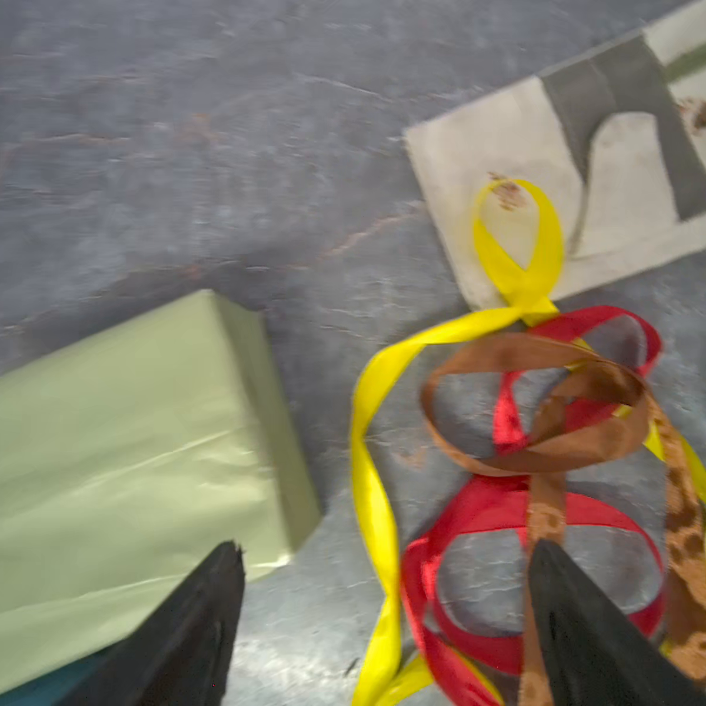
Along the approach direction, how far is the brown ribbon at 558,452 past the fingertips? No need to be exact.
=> Looking down the gripper's axis, the fingertips are behind the brown ribbon at 558,452 by 11 cm.
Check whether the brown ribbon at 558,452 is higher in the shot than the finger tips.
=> Yes.
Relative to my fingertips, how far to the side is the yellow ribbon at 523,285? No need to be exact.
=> Measured sideways from the fingers, the position of the yellow ribbon at 523,285 is 8 cm to the right.
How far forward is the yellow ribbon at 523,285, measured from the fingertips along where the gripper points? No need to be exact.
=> Ignoring sideways offset, the yellow ribbon at 523,285 is ahead of the fingertips along the tool axis by 16 cm.
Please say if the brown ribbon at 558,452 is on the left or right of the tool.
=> To line up with the brown ribbon at 558,452, the gripper must shift right.
